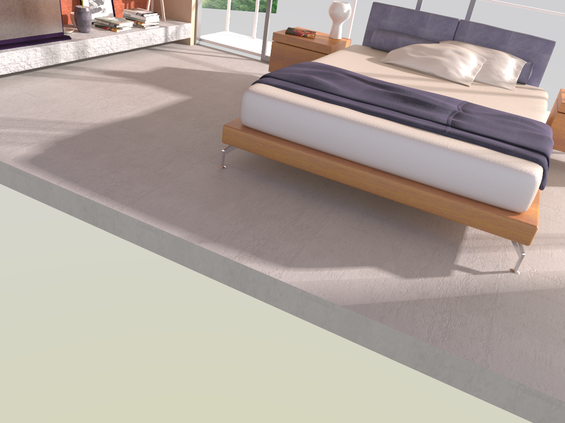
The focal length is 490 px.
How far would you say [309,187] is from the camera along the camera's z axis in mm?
3284

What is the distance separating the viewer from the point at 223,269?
253 centimetres

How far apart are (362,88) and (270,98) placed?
69cm

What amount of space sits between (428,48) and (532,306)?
2.54m

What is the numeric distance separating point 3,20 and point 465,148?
377 centimetres

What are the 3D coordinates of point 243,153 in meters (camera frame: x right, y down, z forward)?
(-0.29, -0.43, 3.61)

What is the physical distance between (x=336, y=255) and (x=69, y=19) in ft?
13.9

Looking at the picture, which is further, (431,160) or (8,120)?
(8,120)

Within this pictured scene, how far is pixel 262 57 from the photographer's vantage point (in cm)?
600

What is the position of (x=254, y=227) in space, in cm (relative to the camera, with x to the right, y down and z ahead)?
(-16, 9, 277)

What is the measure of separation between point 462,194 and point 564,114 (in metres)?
1.90

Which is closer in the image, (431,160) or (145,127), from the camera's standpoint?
(431,160)

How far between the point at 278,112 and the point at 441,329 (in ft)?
5.22

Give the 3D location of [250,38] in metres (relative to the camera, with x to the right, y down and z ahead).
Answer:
(-0.44, -2.39, 6.74)

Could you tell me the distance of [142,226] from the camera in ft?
8.79

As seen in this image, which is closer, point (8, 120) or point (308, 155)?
point (308, 155)

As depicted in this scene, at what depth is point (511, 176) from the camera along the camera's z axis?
2.58 metres

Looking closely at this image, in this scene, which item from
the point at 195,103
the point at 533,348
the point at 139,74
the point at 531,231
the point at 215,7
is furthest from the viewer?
the point at 215,7

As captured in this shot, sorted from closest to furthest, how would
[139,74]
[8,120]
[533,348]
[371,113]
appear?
[533,348]
[371,113]
[8,120]
[139,74]

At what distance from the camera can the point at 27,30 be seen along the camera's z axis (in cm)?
424

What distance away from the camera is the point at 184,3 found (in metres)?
6.02

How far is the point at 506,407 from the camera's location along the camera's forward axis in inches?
82.8

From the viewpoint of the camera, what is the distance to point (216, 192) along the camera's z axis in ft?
10.0
